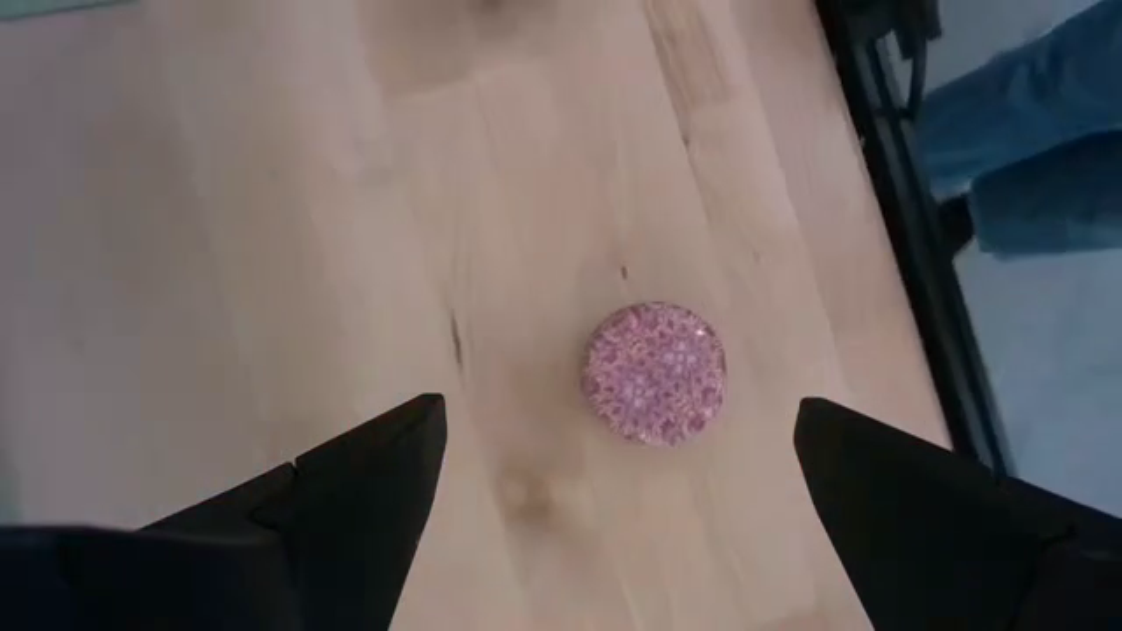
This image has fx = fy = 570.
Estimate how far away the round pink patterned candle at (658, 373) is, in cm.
25.0
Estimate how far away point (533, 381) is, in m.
0.282
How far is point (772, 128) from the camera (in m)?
0.306
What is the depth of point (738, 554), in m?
0.287
